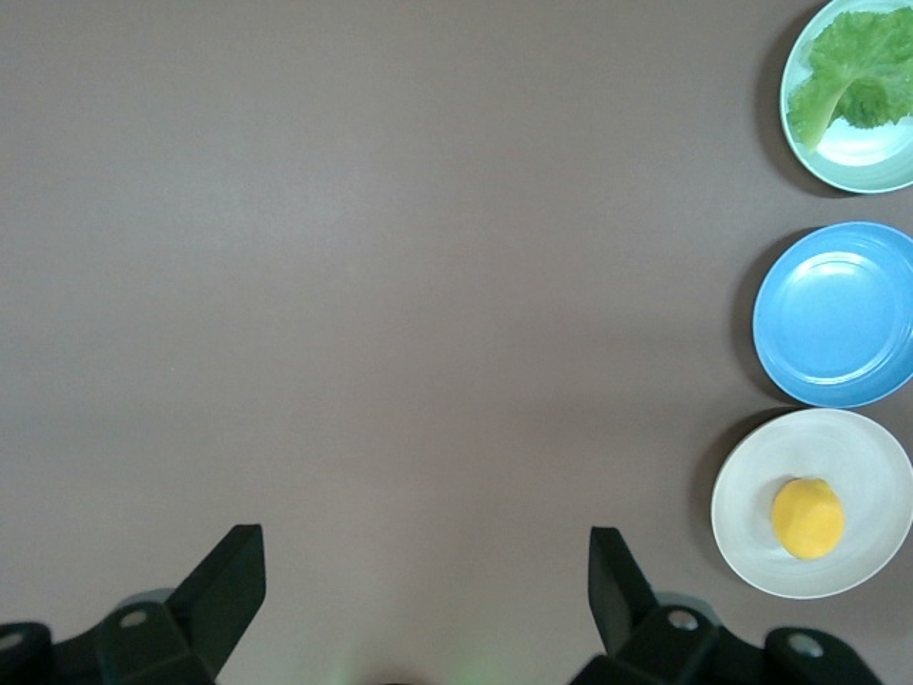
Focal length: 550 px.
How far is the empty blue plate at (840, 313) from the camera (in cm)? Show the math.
Physical span ≈ 19.6 cm
Opposite edges: (832, 226), (832, 407)
Span in the image = 407 - 226 = 181 px
Depth = focal length · physical span / span in the image = 550 · 19.6 / 181 = 59.6 cm
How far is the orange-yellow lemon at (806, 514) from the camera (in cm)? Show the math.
Physical span ≈ 8.3 cm
Opposite edges: (798, 478), (817, 557)
Span in the image = √((817 - 798)² + (557 - 478)²) = 81 px
Depth = focal length · physical span / span in the image = 550 · 8.3 / 81 = 56.4 cm
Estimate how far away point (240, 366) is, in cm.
61.9
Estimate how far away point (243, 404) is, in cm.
62.6
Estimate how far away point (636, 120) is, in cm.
57.1
